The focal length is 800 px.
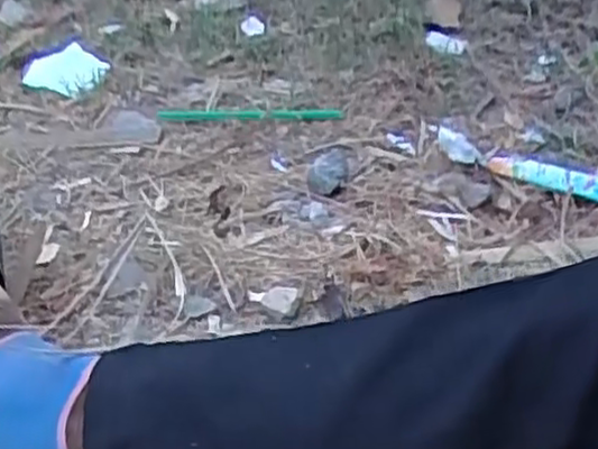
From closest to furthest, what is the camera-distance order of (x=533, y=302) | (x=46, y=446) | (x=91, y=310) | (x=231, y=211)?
(x=533, y=302)
(x=46, y=446)
(x=91, y=310)
(x=231, y=211)

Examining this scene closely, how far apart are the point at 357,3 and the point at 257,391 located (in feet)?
2.602

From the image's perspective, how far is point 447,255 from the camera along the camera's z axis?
708mm

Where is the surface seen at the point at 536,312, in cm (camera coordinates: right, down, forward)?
(12.8, 4.7, 43.3)

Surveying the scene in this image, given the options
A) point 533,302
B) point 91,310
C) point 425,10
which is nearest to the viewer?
point 533,302

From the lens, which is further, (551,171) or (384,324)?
(551,171)

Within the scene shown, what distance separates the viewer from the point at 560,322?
42.2 cm

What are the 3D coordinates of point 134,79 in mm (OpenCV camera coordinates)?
(-210, -185, 1017)

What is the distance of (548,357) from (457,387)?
50mm

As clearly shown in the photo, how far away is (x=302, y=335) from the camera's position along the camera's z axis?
48.3 cm

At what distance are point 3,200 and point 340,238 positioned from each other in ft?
1.163

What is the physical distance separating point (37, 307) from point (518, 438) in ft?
1.406

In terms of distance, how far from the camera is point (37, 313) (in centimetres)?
67.3

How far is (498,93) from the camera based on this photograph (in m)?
0.934

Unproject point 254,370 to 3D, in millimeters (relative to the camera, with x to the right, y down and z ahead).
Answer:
(-27, 86, 474)

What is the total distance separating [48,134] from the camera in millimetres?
923

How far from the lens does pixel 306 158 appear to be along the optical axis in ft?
2.769

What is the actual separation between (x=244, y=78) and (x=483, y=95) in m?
0.295

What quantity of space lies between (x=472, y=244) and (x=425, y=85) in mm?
289

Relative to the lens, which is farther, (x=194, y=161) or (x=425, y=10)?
(x=425, y=10)

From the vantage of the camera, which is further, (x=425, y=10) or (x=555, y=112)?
(x=425, y=10)

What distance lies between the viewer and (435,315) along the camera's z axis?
1.509 ft

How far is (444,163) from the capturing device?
800 millimetres
